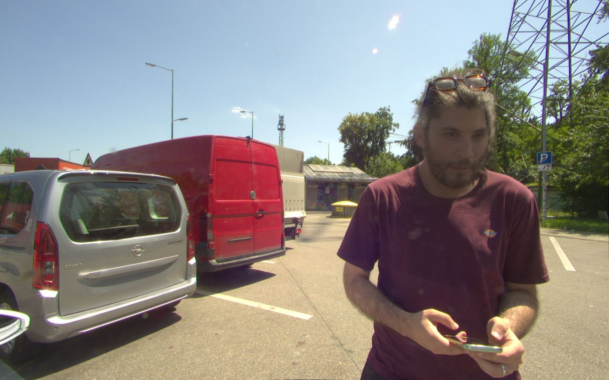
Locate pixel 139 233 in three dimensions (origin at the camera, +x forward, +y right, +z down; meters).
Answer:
(3.31, -1.76, 0.39)

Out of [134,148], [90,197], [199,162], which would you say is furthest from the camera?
[134,148]

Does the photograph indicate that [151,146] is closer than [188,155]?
No

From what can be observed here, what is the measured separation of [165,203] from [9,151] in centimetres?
8809

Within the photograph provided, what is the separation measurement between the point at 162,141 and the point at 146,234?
9.64 ft

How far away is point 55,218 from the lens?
277 cm

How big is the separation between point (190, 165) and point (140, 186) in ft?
5.71

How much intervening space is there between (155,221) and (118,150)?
4.20 m

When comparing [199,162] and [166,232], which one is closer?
[166,232]

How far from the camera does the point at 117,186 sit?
10.7ft

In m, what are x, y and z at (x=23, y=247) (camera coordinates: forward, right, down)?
(2.74, -2.47, 0.44)

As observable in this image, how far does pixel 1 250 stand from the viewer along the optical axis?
2.76 metres

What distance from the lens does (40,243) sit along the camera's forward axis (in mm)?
2641

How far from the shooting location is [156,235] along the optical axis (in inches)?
139

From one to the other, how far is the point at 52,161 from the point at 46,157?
0.45 meters

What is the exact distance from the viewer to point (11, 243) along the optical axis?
9.17 feet

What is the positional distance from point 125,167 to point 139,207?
2.86m

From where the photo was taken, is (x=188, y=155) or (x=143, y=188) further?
(x=188, y=155)

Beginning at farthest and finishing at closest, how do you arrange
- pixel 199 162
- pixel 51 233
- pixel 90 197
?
pixel 199 162, pixel 90 197, pixel 51 233

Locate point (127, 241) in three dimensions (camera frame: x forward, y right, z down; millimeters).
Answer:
(3193, -1824, 447)

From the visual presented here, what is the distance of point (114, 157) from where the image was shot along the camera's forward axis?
22.9 feet

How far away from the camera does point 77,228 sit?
2965 mm

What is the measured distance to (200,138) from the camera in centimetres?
517
